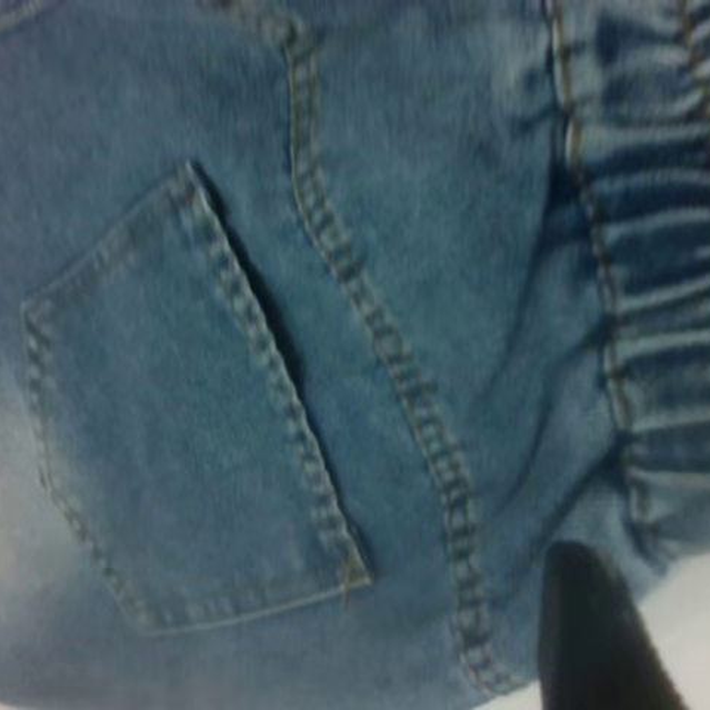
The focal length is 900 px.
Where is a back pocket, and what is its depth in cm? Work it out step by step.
Location: (185, 472)
Edge pixels: (92, 248), (245, 619)
Size in the image = √((245 − 92)² + (619 − 248)²) = 401 px
Physical size ≈ 11.8 cm
Distance from the camera = focal length × physical size / size in the image = 900 × 11.8 / 401 = 26.5 cm
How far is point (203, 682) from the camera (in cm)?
28.5
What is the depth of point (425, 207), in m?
0.181
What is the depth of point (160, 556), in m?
0.283
